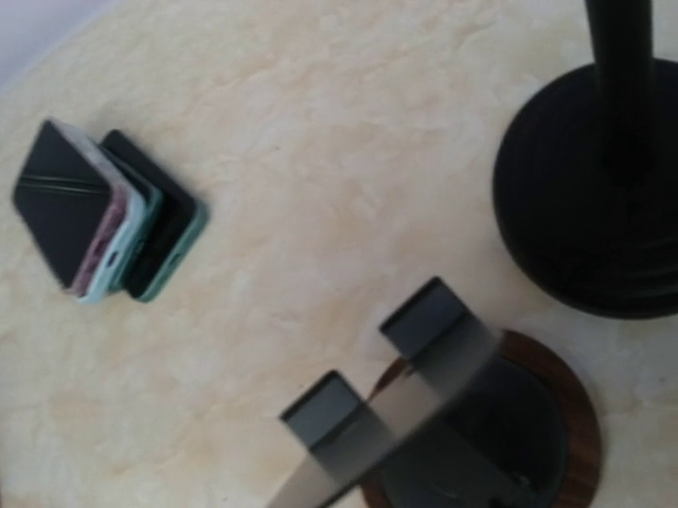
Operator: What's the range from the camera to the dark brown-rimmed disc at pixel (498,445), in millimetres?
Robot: 185
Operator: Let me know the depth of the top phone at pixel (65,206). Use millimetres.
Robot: 321
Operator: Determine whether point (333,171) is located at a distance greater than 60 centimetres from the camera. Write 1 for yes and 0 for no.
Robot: 0
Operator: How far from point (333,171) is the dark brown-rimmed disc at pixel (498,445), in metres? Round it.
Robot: 0.16
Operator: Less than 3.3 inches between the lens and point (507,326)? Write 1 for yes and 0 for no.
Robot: 0
